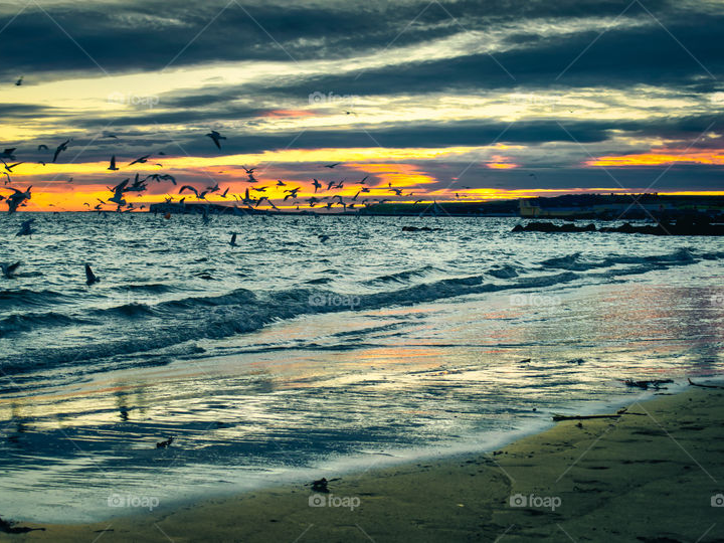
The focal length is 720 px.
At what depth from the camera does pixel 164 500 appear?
5.96 m

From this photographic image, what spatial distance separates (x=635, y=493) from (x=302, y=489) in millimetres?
2759

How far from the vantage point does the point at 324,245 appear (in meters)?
63.1

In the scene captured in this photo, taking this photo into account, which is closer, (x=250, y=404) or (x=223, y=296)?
(x=250, y=404)

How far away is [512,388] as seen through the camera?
34.5 ft

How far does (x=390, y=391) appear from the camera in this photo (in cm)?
1039

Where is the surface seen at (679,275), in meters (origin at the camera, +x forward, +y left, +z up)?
(33.17, -14.21, -0.16)

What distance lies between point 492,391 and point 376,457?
11.6 ft

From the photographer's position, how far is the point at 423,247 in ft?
198

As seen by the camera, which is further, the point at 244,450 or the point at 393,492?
the point at 244,450

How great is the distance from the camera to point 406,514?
221 inches

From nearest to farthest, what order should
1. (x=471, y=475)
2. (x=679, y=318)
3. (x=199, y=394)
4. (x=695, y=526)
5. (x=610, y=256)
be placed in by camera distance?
(x=695, y=526), (x=471, y=475), (x=199, y=394), (x=679, y=318), (x=610, y=256)

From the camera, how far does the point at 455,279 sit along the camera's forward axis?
99.9 feet

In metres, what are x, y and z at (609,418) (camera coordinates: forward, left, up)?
(8.57, -2.88, -1.72)

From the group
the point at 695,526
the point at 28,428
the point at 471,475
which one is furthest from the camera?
the point at 28,428

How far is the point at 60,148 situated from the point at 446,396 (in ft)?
41.8

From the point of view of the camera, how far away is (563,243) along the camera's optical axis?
67122 millimetres

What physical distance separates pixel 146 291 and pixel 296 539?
2210cm

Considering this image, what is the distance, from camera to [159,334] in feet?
54.5

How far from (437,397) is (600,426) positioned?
7.83ft

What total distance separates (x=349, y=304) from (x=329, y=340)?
23.6 feet

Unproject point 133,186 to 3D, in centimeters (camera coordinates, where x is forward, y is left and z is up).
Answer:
(1959, 638, 237)

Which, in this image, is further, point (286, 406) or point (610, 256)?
point (610, 256)
